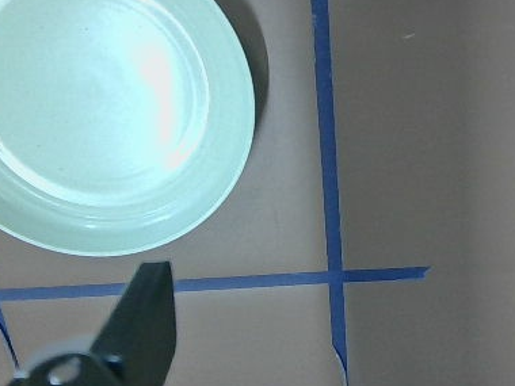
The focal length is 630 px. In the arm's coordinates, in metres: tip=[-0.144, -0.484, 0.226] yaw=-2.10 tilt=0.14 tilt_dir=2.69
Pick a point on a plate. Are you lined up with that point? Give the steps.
Plate: pixel (79, 81)
Where the gripper would land: (339, 57)
Gap right in the picture ~ -0.153 m
Gap up in the picture ~ -0.010 m
Picture right, in the arm's axes = (cos(yaw), sin(yaw)) = (cos(-2.10), sin(-2.10)) = (-0.505, -0.863)
Picture up, in the arm's axes = (-sin(yaw), cos(yaw)) = (0.863, -0.505)
Move = gap right * picture right + gap up * picture up = -0.153 * (-0.505, -0.863) + (-0.010) * (0.863, -0.505) = (0.069, 0.137) m
New position = tip + move = (-0.144, -0.484) + (0.069, 0.137) = (-0.075, -0.347) m
Distance to move = sqrt(0.069**2 + 0.137**2) = 0.153 m
Lined up (within 0.02 m)? 0.153 >= 0.02, so no
